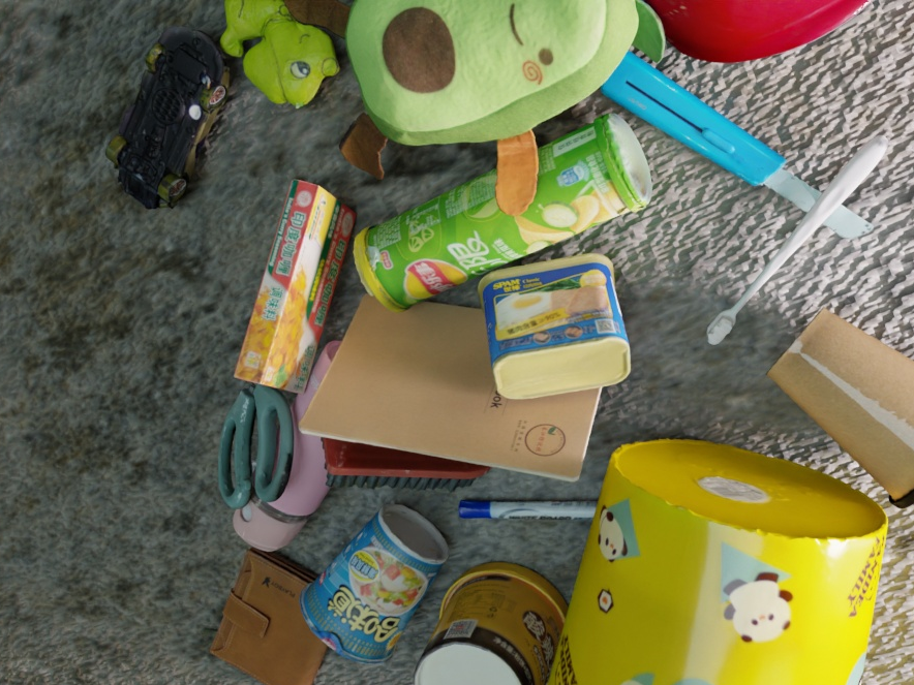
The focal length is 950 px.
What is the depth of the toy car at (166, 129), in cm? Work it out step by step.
Opposite edges: (206, 34), (133, 198)
Actual size across the view ≈ 14.8 cm
Apparent size = sqrt((206 - 133)^2 + (198 - 34)^2) = 180 px
Depth = focal length * actual size / apparent size = 950 * 14.8 / 180 = 78.1 cm
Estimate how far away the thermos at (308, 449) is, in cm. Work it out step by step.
Opposite edges: (340, 341), (236, 534)
Actual size across the view ≈ 19.0 cm
Apparent size = sqrt((340 - 236)^2 + (534 - 341)^2) = 219 px
Depth = focal length * actual size / apparent size = 950 * 19.0 / 219 = 82.4 cm
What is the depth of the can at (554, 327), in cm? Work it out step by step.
Opposite edges: (487, 339), (622, 316)
Actual size across the view ≈ 9.9 cm
Apparent size = sqrt((622 - 487)^2 + (339 - 316)^2) = 137 px
Depth = focal length * actual size / apparent size = 950 * 9.9 / 137 = 68.6 cm
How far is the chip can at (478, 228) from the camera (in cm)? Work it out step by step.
Opposite edges: (363, 287), (645, 153)
Actual size across the view ≈ 22.9 cm
Apparent size = sqrt((645 - 363)^2 + (287 - 153)^2) = 312 px
Depth = focal length * actual size / apparent size = 950 * 22.9 / 312 = 69.7 cm
